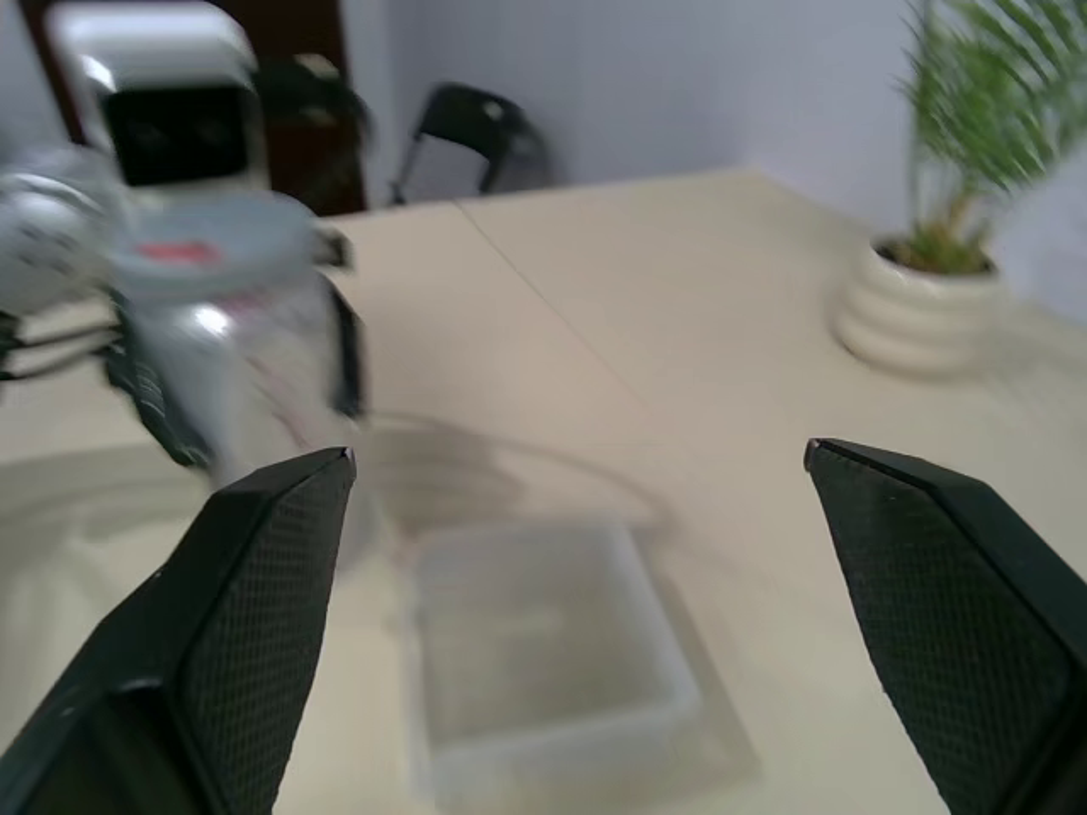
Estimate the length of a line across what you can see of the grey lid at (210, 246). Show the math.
Real size ≈ 5.0 cm
Edge pixels: (112, 260), (312, 232)
Size in pixels = √((312 - 112)² + (260 - 232)²) = 202 px
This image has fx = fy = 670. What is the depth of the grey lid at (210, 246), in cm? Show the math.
Distance = focal length × real size / size in pixels = 670 × 5.0 / 202 = 16.6 cm
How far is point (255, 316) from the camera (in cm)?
17.1
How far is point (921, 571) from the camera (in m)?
0.074
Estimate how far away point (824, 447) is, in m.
0.099
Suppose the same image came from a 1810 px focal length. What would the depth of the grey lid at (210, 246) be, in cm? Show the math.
Distance = focal length × real size / size in pixels = 1810 × 5.0 / 202 = 44.8 cm
